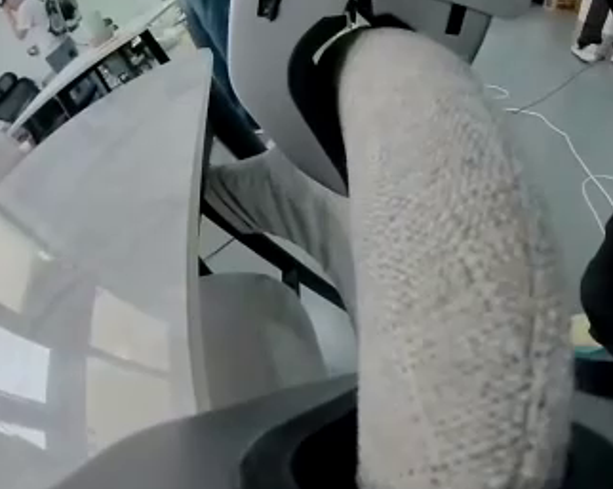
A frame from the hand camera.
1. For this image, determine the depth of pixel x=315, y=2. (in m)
0.10 meters
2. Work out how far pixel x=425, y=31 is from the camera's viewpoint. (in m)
0.10 meters
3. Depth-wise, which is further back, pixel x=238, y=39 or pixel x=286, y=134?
Pixel x=286, y=134
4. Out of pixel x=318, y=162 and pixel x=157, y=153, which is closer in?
Pixel x=318, y=162
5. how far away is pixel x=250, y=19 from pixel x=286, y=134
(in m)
0.05 meters
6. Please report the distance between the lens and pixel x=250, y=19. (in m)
0.11 meters
